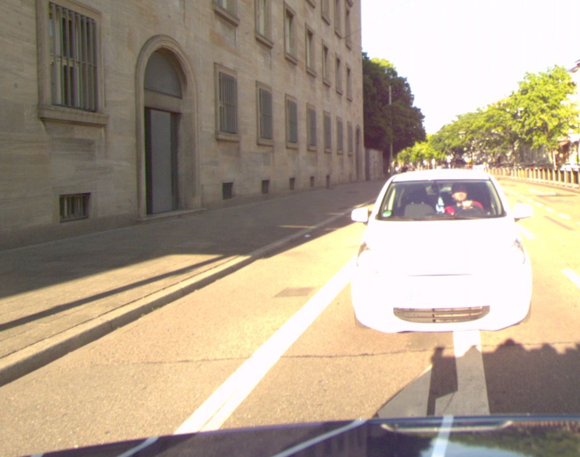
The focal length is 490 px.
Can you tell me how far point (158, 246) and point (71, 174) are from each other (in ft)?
7.20

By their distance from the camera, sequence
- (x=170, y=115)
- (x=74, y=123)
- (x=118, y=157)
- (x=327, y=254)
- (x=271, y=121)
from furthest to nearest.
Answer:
(x=271, y=121)
(x=170, y=115)
(x=118, y=157)
(x=74, y=123)
(x=327, y=254)

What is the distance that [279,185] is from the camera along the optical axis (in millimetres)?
22289

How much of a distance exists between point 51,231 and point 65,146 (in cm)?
162

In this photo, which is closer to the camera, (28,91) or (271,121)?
(28,91)

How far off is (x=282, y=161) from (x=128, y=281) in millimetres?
15030

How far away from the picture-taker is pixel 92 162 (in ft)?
39.1

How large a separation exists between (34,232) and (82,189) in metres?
1.40

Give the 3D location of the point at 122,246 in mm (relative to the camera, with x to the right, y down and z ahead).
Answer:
(-2935, 265, 11083)

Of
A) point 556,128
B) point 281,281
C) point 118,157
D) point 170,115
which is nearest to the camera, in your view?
point 281,281

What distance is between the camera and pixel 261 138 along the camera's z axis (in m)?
20.6

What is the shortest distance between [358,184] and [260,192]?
15.9 meters

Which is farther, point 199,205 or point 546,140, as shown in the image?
point 546,140

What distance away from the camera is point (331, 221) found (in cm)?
1474

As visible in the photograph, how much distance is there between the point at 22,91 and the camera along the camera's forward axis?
10.3 m

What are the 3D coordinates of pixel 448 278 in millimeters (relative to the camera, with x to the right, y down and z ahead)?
(1297, 430, 3938)

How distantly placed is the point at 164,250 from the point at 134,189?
3.19 m

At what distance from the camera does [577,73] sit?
59846 mm

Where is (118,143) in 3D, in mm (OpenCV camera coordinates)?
(-3548, -1984, 12584)

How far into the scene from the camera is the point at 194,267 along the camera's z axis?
8.97 metres

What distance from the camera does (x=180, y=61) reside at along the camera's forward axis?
579 inches

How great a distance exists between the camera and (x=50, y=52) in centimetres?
1071

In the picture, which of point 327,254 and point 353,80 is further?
point 353,80
